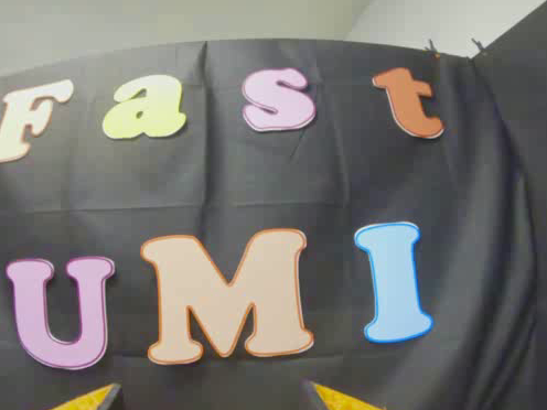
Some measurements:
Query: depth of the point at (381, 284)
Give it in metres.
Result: 0.781 m or so.
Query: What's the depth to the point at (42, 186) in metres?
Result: 0.790 m, roughly.
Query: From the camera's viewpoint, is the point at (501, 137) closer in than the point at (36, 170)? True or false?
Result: false
